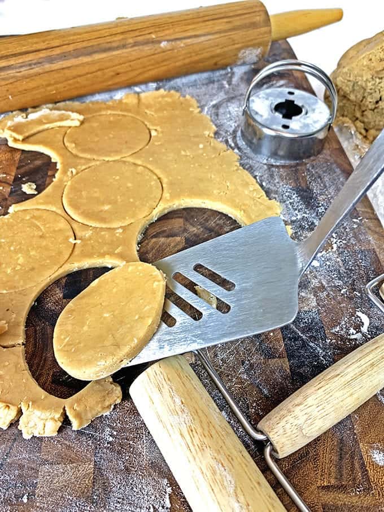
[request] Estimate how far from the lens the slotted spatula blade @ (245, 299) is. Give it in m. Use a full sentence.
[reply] Looking through the camera, the slotted spatula blade @ (245, 299) is about 0.415 metres away.
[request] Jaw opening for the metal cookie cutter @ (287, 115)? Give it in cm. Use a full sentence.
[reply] The true width of the metal cookie cutter @ (287, 115) is 6.7 centimetres.
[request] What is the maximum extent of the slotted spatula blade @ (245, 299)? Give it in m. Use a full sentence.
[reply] Lengthwise, the slotted spatula blade @ (245, 299) comes in at around 0.119 metres.
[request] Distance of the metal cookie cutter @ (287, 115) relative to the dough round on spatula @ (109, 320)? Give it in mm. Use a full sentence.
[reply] From the dough round on spatula @ (109, 320) to the metal cookie cutter @ (287, 115) it is 233 millimetres.
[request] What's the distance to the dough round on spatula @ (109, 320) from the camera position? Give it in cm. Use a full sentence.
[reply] The distance between the lens and the dough round on spatula @ (109, 320) is 41.3 centimetres.
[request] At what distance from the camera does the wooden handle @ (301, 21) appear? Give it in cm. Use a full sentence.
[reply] The camera is separated from the wooden handle @ (301, 21) by 63.3 centimetres.
